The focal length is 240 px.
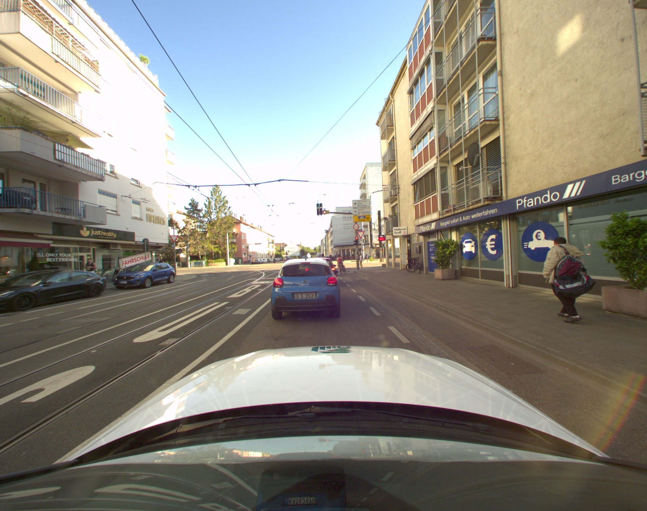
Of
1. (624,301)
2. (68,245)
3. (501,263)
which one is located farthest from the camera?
(68,245)

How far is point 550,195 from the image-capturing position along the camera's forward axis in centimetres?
626

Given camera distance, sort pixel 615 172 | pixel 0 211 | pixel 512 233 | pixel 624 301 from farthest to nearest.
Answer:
pixel 0 211 → pixel 512 233 → pixel 615 172 → pixel 624 301

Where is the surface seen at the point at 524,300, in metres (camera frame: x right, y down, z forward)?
(5.11, 1.18, 6.29)

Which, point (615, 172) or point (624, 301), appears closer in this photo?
point (624, 301)

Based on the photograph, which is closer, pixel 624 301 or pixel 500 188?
pixel 624 301

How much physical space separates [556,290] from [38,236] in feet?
70.7

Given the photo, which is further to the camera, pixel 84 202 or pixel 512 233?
pixel 84 202

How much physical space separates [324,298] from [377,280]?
803 centimetres

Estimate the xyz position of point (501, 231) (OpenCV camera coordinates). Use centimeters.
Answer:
(613, -79, 856)

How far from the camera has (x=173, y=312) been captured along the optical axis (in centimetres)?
719

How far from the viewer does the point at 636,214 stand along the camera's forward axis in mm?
5028

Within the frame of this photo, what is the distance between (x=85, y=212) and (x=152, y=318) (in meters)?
12.8

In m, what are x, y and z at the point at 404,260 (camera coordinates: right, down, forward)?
(5.98, 0.48, 18.82)

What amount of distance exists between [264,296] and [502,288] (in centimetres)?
836

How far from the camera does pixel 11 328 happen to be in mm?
6116

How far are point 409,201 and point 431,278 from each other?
22.1 feet

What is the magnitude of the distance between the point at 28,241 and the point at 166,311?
36.2 ft

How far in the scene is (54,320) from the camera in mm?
6698

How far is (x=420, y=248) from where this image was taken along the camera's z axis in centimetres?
1561

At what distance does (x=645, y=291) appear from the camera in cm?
428

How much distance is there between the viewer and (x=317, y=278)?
5803mm

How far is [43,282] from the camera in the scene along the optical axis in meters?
10.9
